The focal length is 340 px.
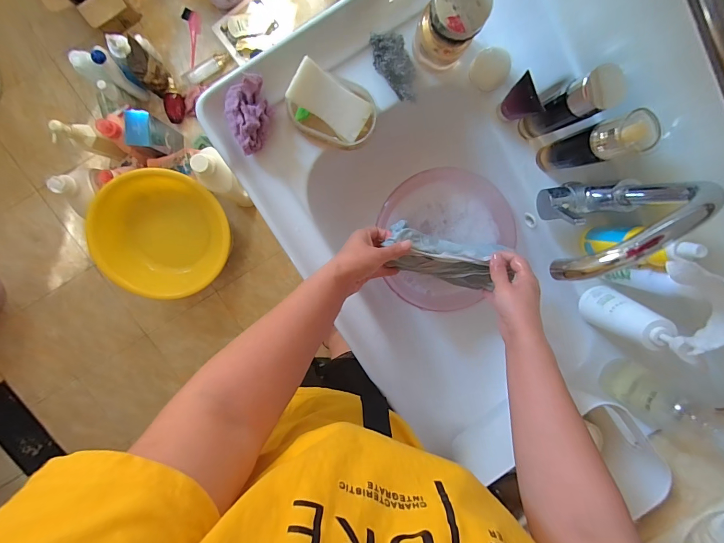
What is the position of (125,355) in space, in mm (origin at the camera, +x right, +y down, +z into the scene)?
(-860, 305, 1237)

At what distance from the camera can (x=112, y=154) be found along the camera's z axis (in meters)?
1.026

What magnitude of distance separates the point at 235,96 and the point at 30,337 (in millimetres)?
1406

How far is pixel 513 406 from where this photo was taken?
1.290 feet

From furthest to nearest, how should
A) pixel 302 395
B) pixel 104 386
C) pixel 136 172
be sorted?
pixel 104 386
pixel 136 172
pixel 302 395

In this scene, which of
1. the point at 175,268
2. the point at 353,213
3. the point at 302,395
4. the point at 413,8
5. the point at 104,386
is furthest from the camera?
the point at 104,386

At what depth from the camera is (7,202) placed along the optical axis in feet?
3.802

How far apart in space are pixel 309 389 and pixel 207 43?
116.7 cm

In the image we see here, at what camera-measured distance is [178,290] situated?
3.526 feet

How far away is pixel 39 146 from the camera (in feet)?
3.704

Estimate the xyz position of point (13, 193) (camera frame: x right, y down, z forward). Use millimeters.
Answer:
(-1192, -266, 1160)

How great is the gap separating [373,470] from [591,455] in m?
0.233

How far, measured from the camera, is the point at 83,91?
1110 mm

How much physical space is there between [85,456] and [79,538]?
57 millimetres

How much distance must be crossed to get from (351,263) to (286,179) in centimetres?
18.6

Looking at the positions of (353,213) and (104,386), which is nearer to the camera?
(353,213)

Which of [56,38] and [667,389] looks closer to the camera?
[667,389]

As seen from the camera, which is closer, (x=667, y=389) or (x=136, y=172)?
(x=667, y=389)

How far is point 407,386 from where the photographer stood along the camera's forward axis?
574mm

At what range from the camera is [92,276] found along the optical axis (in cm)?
119.9

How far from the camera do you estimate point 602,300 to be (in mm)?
518

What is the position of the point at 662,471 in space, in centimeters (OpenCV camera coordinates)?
(40.5, 26.9, 45.7)

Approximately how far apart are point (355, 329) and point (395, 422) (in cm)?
15.6
